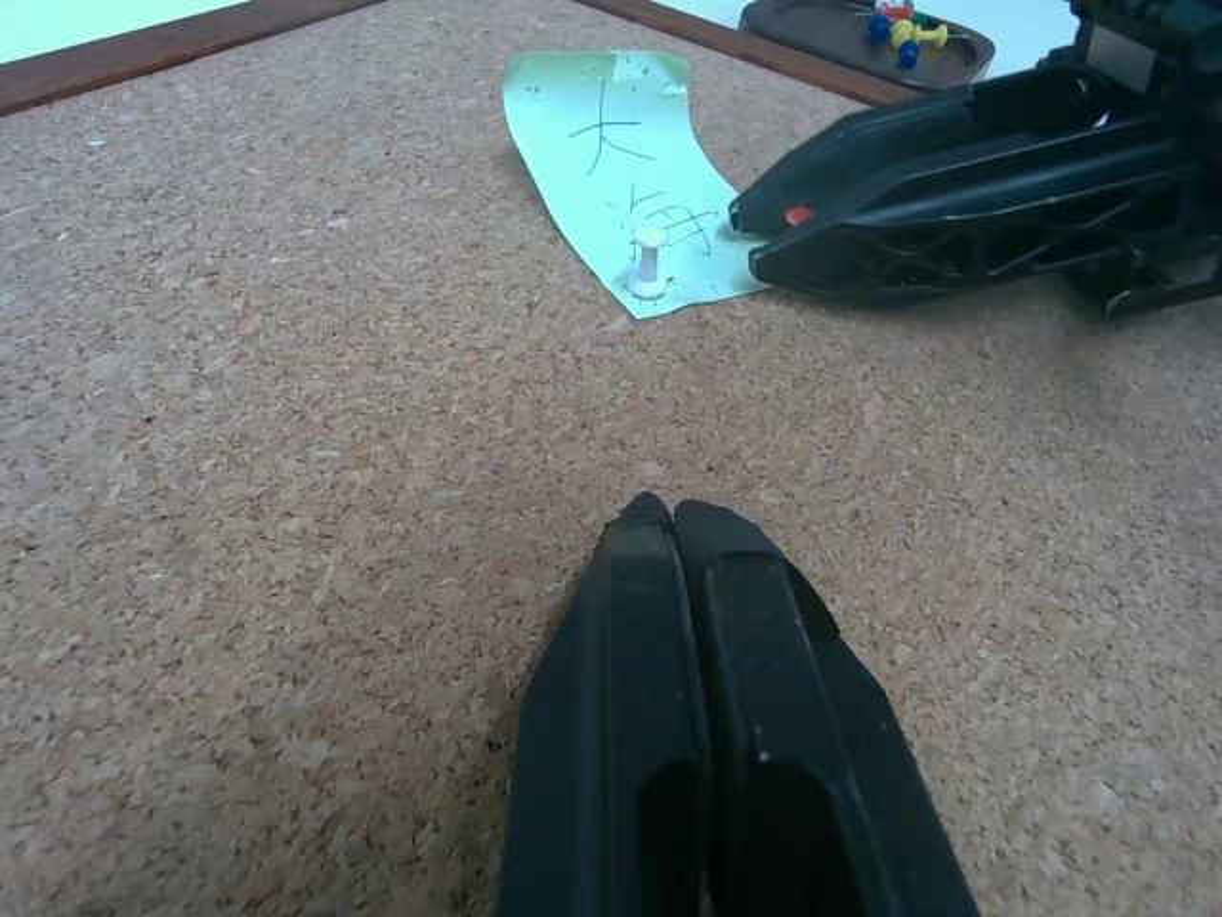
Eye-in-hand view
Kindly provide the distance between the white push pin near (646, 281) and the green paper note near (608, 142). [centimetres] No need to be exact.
5 cm
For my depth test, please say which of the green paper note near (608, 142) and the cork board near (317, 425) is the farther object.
the green paper note
